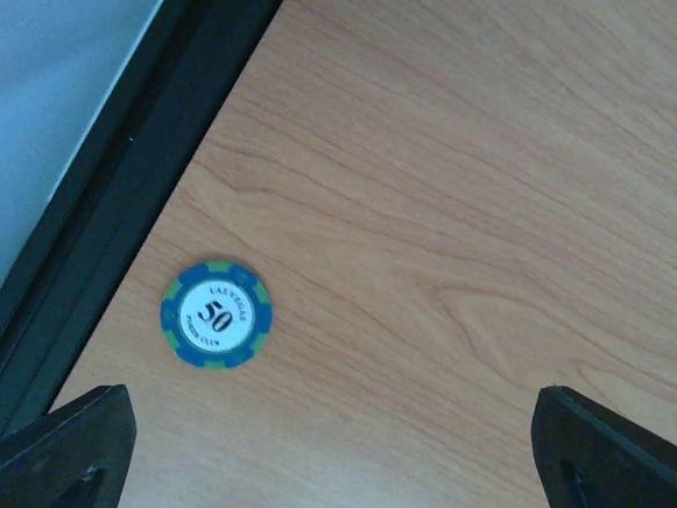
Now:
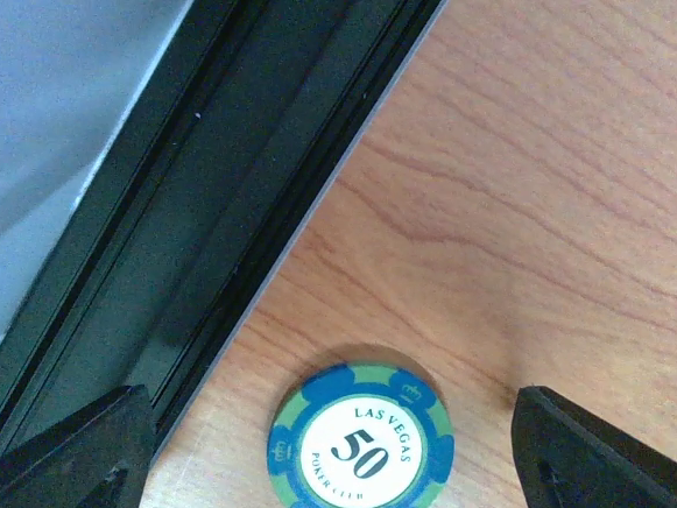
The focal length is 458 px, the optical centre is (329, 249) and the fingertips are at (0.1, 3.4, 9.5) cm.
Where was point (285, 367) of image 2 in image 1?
[168, 266]
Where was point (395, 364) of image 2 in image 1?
[232, 262]
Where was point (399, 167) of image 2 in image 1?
[226, 152]
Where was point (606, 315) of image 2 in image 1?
[356, 231]
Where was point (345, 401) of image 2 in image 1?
[204, 283]
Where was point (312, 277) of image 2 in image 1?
[182, 214]
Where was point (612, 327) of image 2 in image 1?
[361, 238]
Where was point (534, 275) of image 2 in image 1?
[311, 209]
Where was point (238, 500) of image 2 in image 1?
[145, 350]
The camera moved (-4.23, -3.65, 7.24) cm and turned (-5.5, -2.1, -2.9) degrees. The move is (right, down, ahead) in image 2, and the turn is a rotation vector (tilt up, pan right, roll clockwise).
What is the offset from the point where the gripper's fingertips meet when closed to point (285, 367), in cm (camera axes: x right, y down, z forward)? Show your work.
In image 1: (168, 266)
Lens distortion: small
With the camera's turn undone = (168, 266) rotated by (5.5, 2.1, 2.9) degrees = (187, 214)
Parallax in y = 214 - 367 = -153 px
Pixels from centre = 214 - 249 = -35 px
Depth = (focal length * move down - pixels from centre * move ahead) / parallax = (458 * (-3.65) - (-35) * 7.24) / (-153) = (-1671.7 - (-253.4)) / (-153) = -1418.3 / (-153) = 9.3 cm
Right of the camera = (x - centre x) * depth / focal length = (285 - 329) * 9.3 / 458 = -0.9 cm
Down from the camera = (y - centre y) * depth / focal length = (367 - 249) * 9.3 / 458 = 2.4 cm
Offset = (right, down, depth) - fingertips = (-0.9, 2.4, 9.3) - (0.1, 3.4, 9.5) = (-1.0, -1.0, -0.2) cm
Is that point where the fingertips would close? maybe
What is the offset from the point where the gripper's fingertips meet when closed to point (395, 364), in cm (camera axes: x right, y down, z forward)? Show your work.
In image 1: (232, 262)
Lens distortion: small
With the camera's turn undone = (232, 262) rotated by (5.5, 2.1, 2.9) degrees = (250, 214)
Parallax in y = 214 - 364 = -150 px
Pixels from centre = 214 - 249 = -35 px
Depth = (focal length * move down - pixels from centre * move ahead) / parallax = (458 * (-3.65) - (-35) * 7.24) / (-150) = (-1671.7 - (-253.4)) / (-150) = -1418.3 / (-150) = 9.5 cm
Right of the camera = (x - centre x) * depth / focal length = (395 - 329) * 9.5 / 458 = 1.4 cm
Down from the camera = (y - centre y) * depth / focal length = (364 - 249) * 9.5 / 458 = 2.4 cm
Offset = (right, down, depth) - fingertips = (1.4, 2.4, 9.5) - (0.1, 3.4, 9.5) = (1.3, -1.0, 0.0) cm
Is that point where the fingertips would close? yes
